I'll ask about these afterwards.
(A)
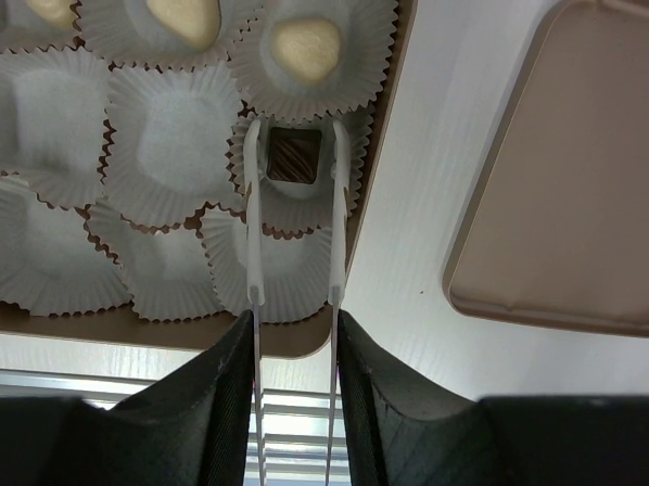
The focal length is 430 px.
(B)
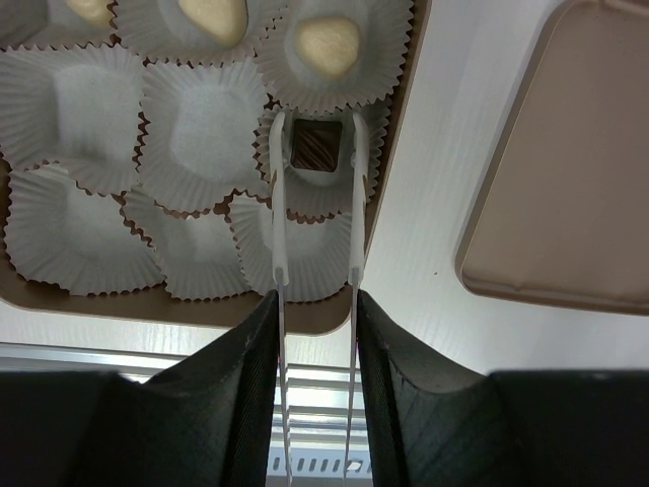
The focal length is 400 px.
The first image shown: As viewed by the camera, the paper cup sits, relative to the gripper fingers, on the left.
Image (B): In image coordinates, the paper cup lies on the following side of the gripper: left.
